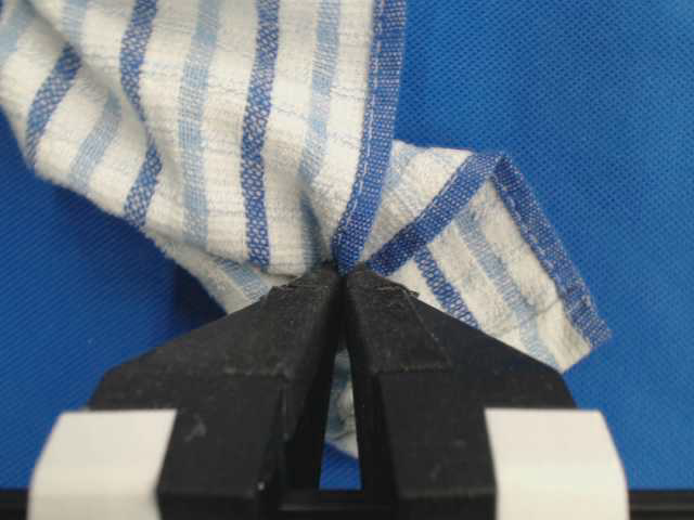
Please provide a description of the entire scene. A white cloth with blue stripes lies folded and bunched on a textured blue surface. Two black gripper fingers extend from the bottom of the view and meet at the cloth, and a white block-shaped part is visible on the outer side of each finger.
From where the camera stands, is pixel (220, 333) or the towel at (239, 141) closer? pixel (220, 333)
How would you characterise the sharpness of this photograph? The focus is uneven, with the middle of the photograph fairly sharp and some areas near the edges soft.
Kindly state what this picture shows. The picture shows a black two-fingered gripper closed at a blue-and-white striped cloth above a blue surface.
